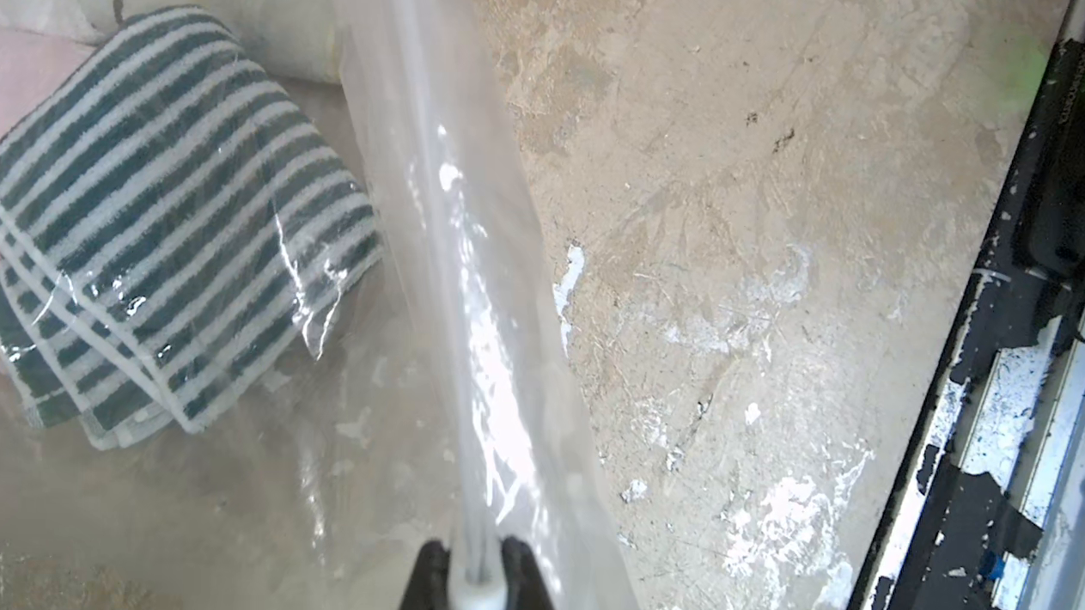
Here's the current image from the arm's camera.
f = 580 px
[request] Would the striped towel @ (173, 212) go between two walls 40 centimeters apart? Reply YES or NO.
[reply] YES
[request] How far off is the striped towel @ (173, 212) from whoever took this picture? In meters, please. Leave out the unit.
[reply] 0.30
